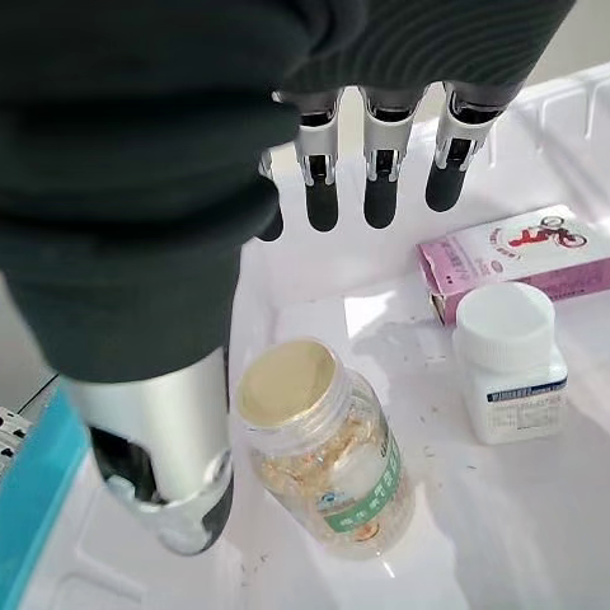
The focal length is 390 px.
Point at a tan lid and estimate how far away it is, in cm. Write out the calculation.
Pixel: (287, 383)
Edge pixels: (247, 421), (322, 346)
Size in pixels = √((322 − 247)² + (421 − 346)²) = 106 px
Physical size ≈ 3.4 cm
Depth = focal length × physical size / size in pixels = 390 × 3.4 / 106 = 12.5 cm
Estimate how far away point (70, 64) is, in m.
0.039
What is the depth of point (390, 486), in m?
0.150
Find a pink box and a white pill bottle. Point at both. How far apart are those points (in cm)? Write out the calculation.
Pink box: pixel (520, 261), depth ≈ 24.4 cm
White pill bottle: pixel (511, 362), depth ≈ 15.2 cm
Offset in the image plane ≈ 6.6 cm
Depth offset = 24.4 − 15.2 = 9.2 cm
Straight-line distance = √(offset in the image plane² + depth offset²) = √(6.6² + 9.2²) = 11.3 cm
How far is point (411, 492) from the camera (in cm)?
17.0
